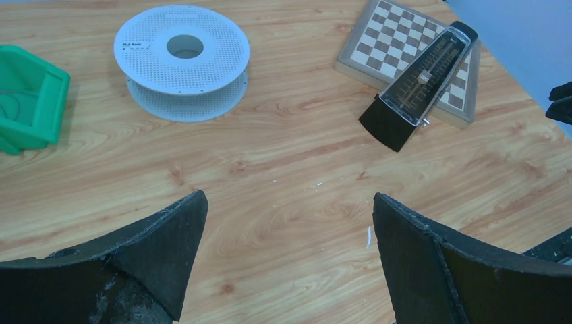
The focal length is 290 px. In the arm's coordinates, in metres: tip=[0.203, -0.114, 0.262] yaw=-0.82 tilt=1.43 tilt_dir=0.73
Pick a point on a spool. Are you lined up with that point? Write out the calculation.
Spool: at (181, 47)
Spot straight below the gripper: (255, 281)
Offset right in the picture ~ -0.145 m
Offset up in the picture ~ 0.342 m
Picture right, in the arm's axes = (cos(yaw), sin(yaw)) = (cos(-0.82), sin(-0.82)) = (0.682, -0.731)
Picture up, in the arm's axes = (-sin(yaw), cos(yaw)) = (0.731, 0.682)
Move = offset right * picture right + offset up * picture up = -0.145 * (0.682, -0.731) + 0.342 * (0.731, 0.682) = (0.151, 0.339) m
Target = tip + move = (0.203, -0.114) + (0.151, 0.339) = (0.354, 0.225) m
Length of the move = sqrt(0.151**2 + 0.339**2) = 0.371 m
Lined up (within 0.02 m)? 0.371 >= 0.02, so no
